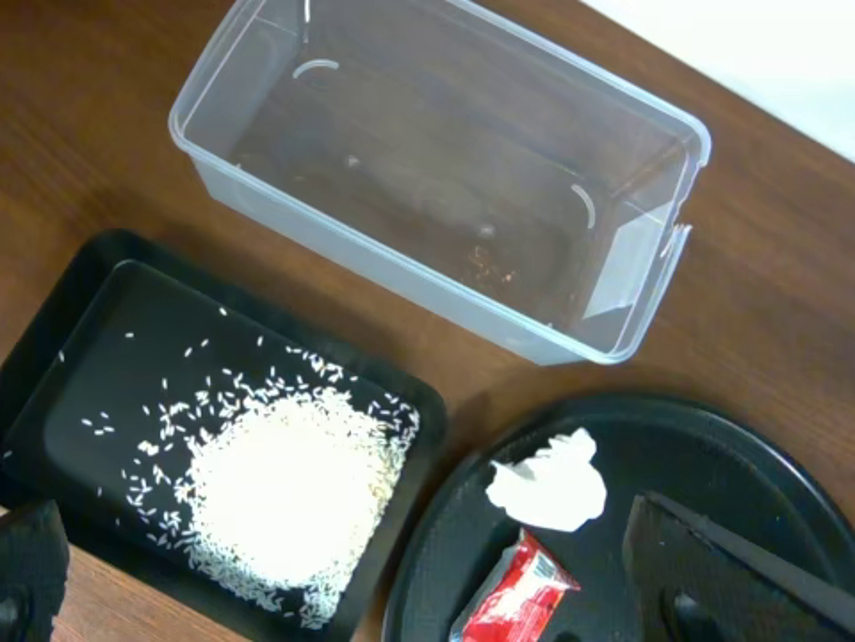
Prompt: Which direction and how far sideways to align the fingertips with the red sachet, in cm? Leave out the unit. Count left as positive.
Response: -10

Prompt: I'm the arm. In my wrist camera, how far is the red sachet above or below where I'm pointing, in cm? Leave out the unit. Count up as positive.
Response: -27

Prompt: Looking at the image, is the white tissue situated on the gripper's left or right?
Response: right

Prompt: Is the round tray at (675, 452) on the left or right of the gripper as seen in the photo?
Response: right

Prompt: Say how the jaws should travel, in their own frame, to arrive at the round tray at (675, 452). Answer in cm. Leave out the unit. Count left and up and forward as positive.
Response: -24, -20, 27

